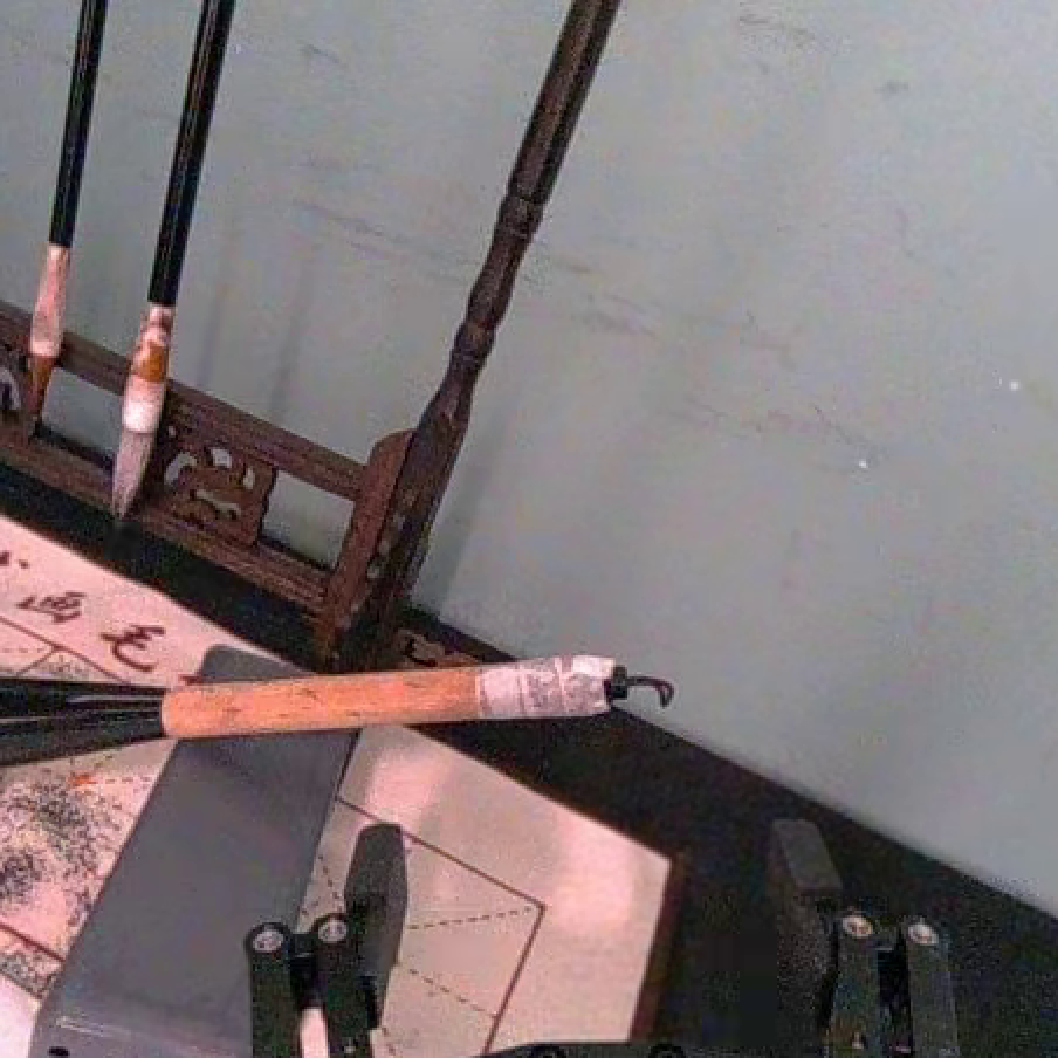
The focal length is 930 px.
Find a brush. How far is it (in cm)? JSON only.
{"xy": [143, 396], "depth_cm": 30.7}
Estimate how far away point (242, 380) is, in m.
0.450
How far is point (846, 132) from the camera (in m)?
0.342
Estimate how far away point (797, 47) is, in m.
0.337
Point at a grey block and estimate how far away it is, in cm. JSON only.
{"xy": [143, 1021], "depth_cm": 17.3}
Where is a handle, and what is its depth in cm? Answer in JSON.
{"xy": [555, 686], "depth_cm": 22.0}
